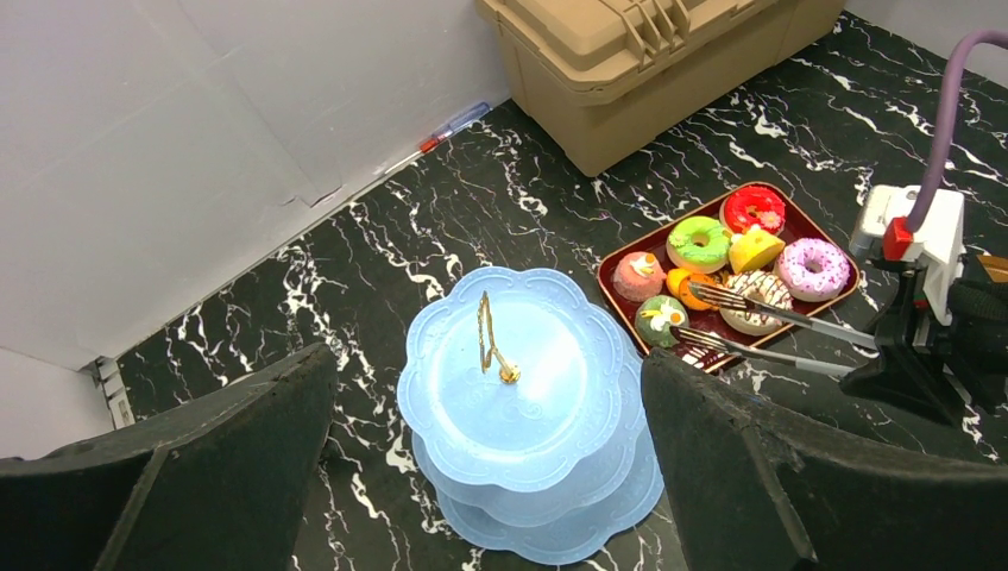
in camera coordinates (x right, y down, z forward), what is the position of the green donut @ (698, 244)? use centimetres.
23.3, -5.3, 58.6

